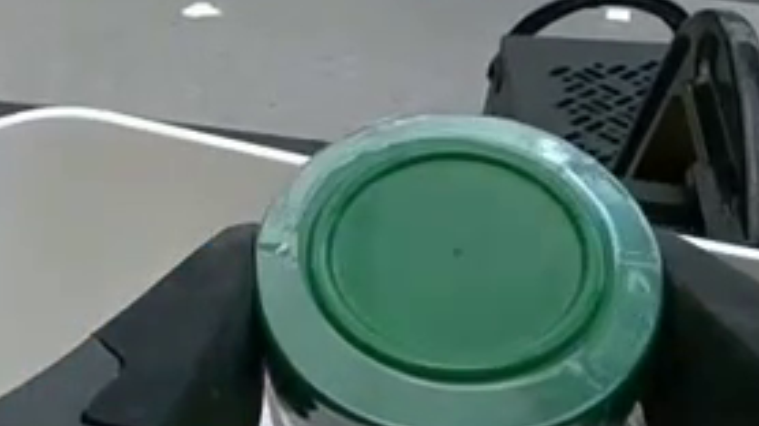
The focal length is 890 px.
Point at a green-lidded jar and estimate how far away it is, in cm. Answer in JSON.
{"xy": [460, 266], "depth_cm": 9.3}
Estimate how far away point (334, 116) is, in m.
1.331
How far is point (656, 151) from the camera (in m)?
0.260
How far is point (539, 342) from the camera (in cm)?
8.7
